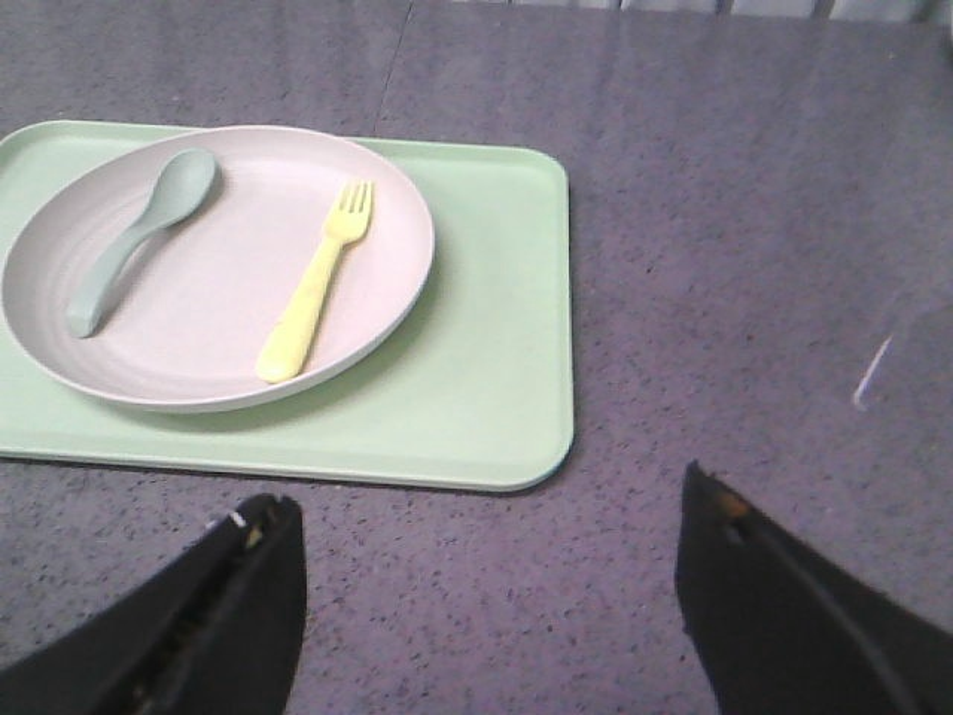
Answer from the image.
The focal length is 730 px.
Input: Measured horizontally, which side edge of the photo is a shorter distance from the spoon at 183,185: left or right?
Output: left
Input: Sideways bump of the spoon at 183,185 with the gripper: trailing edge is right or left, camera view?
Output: right
